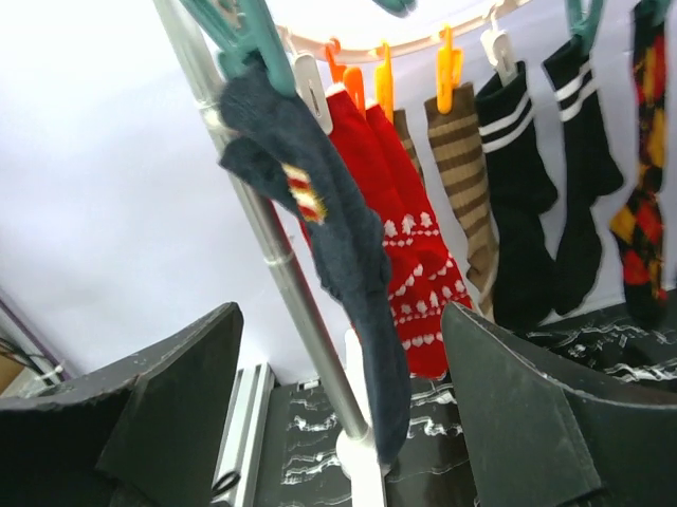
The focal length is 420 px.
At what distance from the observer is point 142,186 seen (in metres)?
0.497

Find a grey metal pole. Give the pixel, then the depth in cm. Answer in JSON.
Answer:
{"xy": [275, 243], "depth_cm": 30.7}

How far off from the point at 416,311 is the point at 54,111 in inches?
17.64

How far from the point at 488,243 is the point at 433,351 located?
148mm

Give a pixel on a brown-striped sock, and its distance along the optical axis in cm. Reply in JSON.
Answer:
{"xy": [464, 169], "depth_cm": 39.7}

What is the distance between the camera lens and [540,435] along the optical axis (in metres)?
0.075

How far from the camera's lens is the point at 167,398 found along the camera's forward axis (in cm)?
8.8

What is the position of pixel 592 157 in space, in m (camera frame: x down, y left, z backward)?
(-0.099, -0.248, -0.407)

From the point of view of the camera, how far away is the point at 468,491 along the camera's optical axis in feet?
1.239

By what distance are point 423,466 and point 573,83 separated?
1.258ft

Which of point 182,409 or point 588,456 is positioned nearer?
point 588,456

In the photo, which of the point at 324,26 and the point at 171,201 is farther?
the point at 171,201

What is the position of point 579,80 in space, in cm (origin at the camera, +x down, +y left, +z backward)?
(-15.4, -20.6, -35.6)

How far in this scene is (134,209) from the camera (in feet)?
1.674

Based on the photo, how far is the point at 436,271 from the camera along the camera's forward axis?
320mm

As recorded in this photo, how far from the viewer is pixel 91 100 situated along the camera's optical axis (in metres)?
0.450

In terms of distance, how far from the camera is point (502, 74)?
1.208 feet

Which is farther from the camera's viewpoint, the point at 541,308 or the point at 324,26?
the point at 541,308

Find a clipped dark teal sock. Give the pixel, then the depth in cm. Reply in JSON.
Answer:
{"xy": [317, 202], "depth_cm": 18.6}

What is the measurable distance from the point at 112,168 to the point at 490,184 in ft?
1.403
